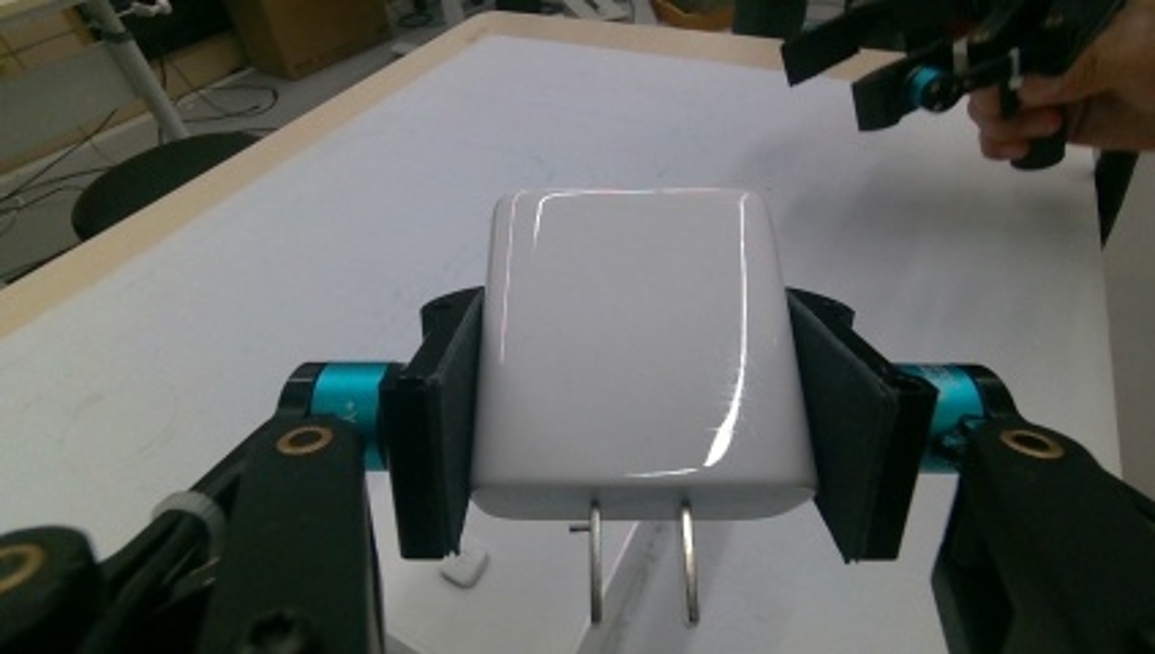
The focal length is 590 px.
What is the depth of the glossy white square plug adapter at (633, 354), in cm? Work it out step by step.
Actual size ≈ 4.1 cm
Opposite edges: (483, 354), (794, 354)
Size in pixels = 794 − 483 = 311 px
Depth = focal length × actual size ÷ size in pixels = 590 × 4.1 ÷ 311 = 7.8 cm
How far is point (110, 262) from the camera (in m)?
0.381
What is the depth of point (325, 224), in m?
0.373
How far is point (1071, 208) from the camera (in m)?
0.330
